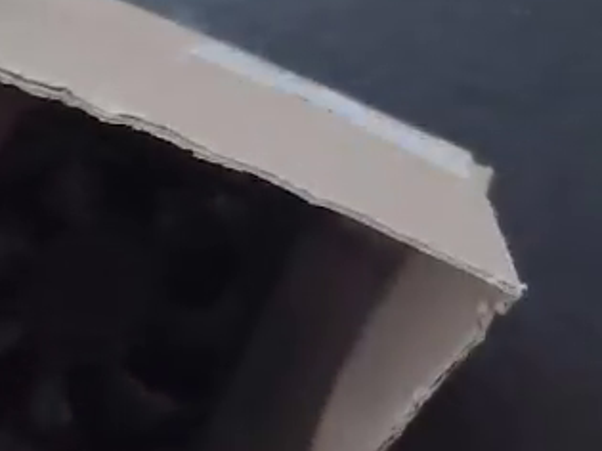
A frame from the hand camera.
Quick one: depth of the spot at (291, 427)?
The depth is 32.8 cm.

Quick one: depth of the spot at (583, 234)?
The depth is 35.0 cm.

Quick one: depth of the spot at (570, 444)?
The depth is 31.6 cm.

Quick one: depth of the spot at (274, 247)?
The depth is 35.4 cm.

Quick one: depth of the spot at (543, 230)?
The depth is 35.3 cm.

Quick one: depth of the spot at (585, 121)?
The depth is 37.1 cm.

